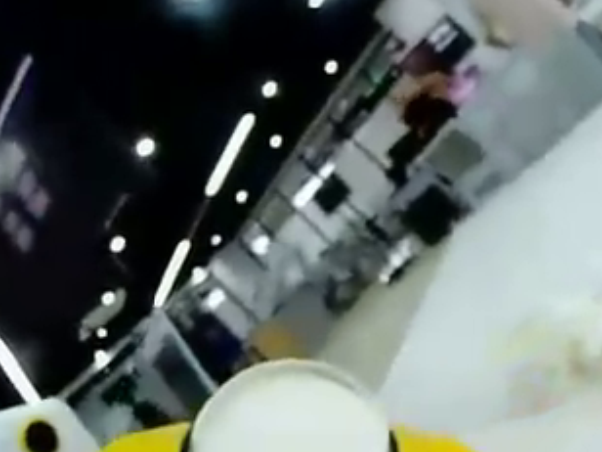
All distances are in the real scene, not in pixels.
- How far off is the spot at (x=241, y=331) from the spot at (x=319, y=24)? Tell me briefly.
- Estimated: 4.000 m.
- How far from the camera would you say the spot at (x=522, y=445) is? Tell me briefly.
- About 0.322 m.
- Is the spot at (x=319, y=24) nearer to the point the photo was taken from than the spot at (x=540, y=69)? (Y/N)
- N
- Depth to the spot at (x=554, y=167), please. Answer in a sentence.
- I'd say 0.862 m.
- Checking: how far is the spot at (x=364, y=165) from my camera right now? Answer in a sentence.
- That's 5.146 m.
